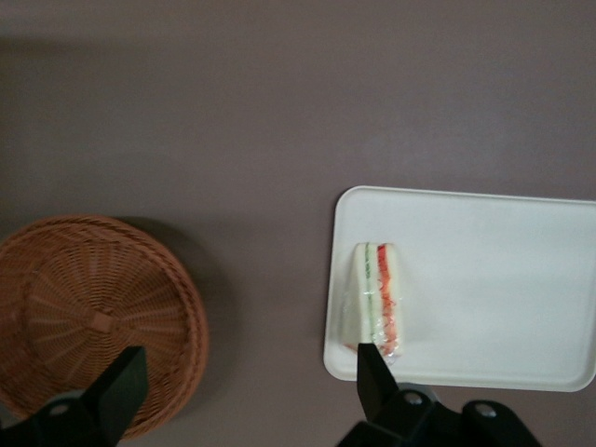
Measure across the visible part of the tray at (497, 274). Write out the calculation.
Actual size ≈ 26.7 cm
Edges: (458, 385), (469, 194)
Size in the image = sqrt((469 - 458)^2 + (385 - 194)^2) = 191 px
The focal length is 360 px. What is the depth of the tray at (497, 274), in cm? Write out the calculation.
Distance from the camera = focal length * actual size / size in the image = 360 * 26.7 / 191 = 50.3 cm
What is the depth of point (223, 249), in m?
0.480
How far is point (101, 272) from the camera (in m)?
0.468
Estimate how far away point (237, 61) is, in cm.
44.8
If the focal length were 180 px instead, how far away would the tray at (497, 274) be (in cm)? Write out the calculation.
Distance from the camera = focal length * actual size / size in the image = 180 * 26.7 / 191 = 25.2 cm
